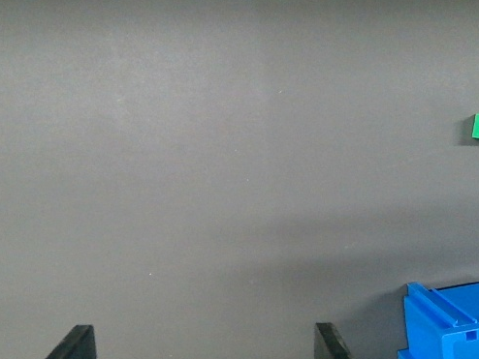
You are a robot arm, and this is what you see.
the blue bin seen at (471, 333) L-R distance from jaws	29.8 centimeters to the right
forward end effector travel left to the blue bin	27.1 centimeters
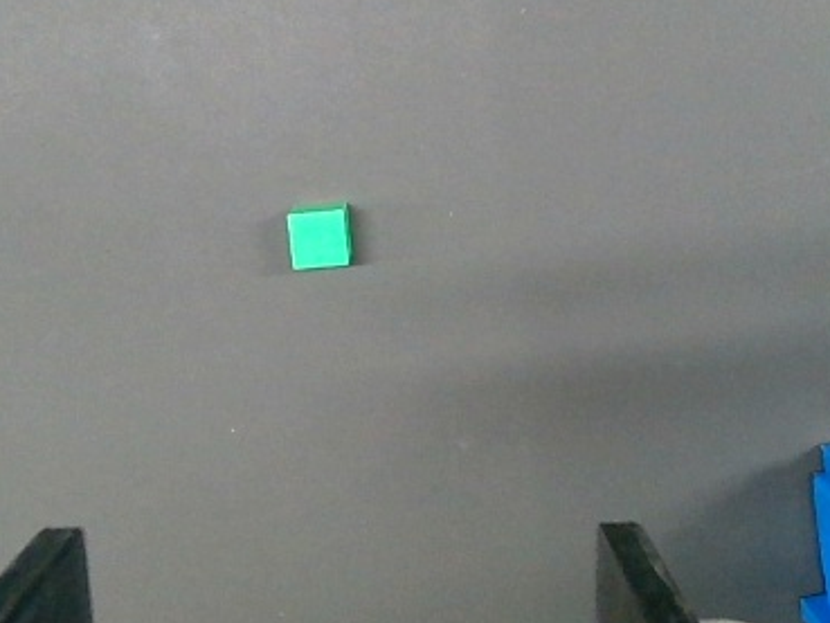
the green cube L-R distance from jaws	4.0 centimeters to the left
forward end effector travel left to the green cube	38.5 centimeters
